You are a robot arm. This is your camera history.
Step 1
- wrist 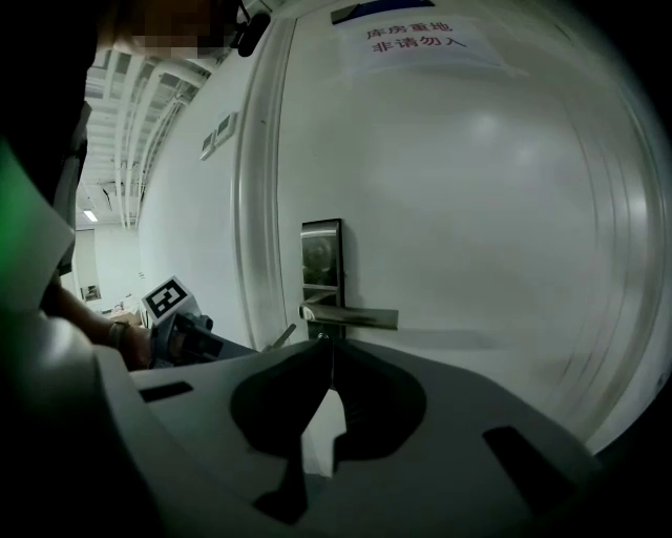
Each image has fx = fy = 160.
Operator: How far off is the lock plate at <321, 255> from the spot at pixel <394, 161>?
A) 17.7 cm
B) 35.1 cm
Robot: A
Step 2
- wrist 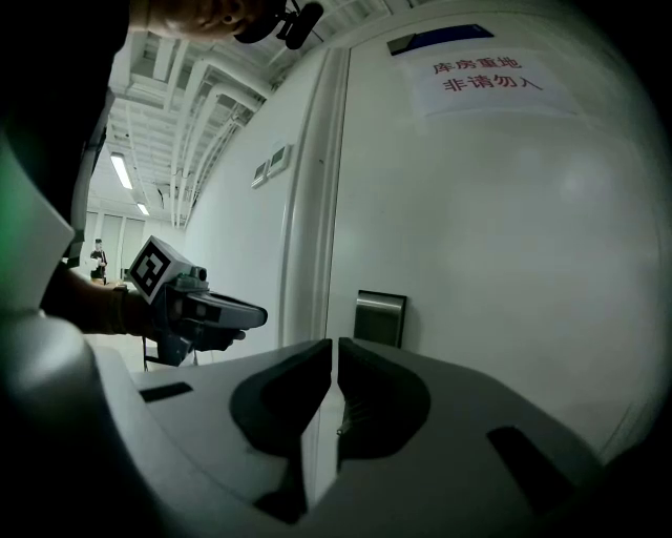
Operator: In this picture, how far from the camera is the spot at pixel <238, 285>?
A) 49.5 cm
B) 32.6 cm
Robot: A
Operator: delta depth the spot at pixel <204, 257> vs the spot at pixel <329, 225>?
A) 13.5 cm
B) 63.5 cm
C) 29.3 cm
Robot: B
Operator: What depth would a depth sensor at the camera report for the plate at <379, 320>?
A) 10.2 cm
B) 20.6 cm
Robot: B
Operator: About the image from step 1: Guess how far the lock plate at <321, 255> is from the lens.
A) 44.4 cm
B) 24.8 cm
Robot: B
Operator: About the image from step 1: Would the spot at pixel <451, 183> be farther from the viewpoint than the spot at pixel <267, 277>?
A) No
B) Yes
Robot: A
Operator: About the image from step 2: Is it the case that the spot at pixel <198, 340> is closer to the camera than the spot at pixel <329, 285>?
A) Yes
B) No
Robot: A
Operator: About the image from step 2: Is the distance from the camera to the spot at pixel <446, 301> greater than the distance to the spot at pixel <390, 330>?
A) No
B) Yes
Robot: A
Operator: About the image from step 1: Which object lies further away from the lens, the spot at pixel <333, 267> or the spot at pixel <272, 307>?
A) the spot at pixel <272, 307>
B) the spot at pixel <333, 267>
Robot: A
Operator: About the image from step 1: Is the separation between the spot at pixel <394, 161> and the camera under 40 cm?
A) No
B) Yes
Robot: B
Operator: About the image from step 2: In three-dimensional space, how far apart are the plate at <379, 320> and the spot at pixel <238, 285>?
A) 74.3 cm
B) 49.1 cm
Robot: B
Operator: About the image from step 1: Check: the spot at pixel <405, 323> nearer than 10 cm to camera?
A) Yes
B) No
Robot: B
